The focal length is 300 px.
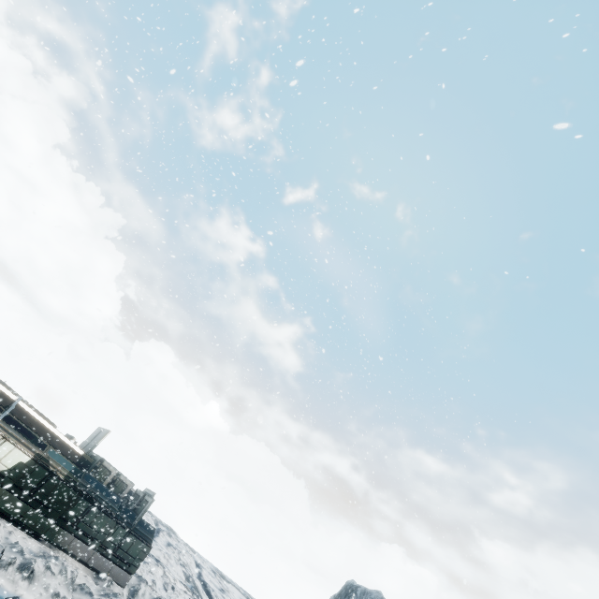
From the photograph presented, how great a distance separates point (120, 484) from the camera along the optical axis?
2373cm

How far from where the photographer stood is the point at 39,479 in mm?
19078

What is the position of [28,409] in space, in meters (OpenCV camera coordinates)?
(-19.51, 7.92, 21.56)

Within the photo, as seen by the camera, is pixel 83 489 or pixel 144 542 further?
pixel 144 542

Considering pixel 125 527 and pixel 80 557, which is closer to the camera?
pixel 80 557

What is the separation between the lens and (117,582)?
68.6ft

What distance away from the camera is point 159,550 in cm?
3588

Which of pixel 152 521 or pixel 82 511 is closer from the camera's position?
pixel 82 511

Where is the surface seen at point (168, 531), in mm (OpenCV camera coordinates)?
(-20530, 36424, 47094)

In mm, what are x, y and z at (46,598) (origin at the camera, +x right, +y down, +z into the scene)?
(-12633, 14922, 14945)

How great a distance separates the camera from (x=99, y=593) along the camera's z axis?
1859 centimetres

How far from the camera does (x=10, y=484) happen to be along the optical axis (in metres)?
18.1

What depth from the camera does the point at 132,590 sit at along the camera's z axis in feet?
73.8

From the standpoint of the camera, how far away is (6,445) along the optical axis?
60.0 feet

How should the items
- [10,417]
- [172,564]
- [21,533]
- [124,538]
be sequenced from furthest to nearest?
1. [172,564]
2. [10,417]
3. [124,538]
4. [21,533]

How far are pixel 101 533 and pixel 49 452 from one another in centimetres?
675

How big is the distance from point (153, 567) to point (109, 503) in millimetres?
15199

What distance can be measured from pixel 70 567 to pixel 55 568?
137 cm

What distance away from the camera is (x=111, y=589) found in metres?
20.2

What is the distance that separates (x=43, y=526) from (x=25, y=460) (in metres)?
4.33

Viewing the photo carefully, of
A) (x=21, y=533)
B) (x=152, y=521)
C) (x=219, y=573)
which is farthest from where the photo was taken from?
(x=219, y=573)

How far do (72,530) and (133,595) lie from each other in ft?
24.7

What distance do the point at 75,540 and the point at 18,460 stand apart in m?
6.58
